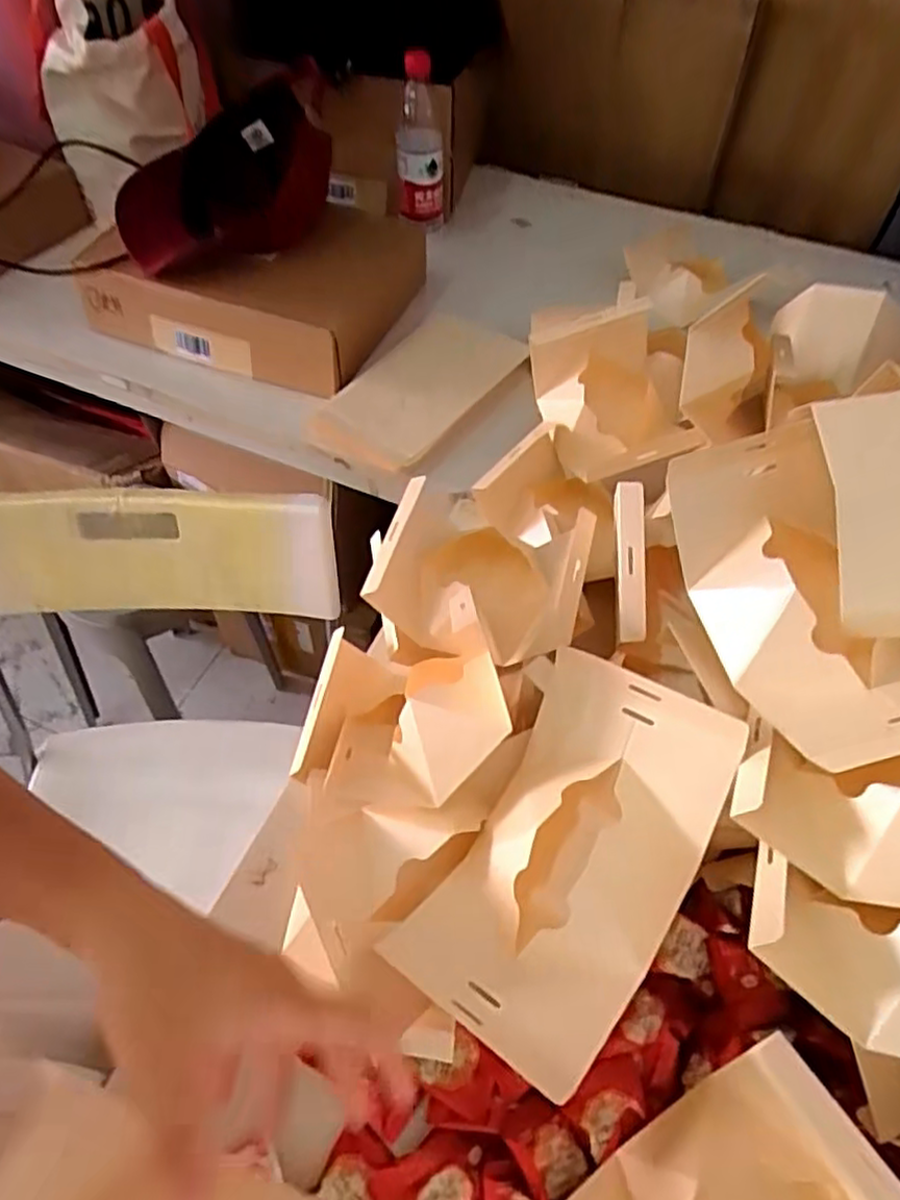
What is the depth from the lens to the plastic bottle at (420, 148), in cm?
96.6
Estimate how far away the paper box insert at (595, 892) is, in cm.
41.5
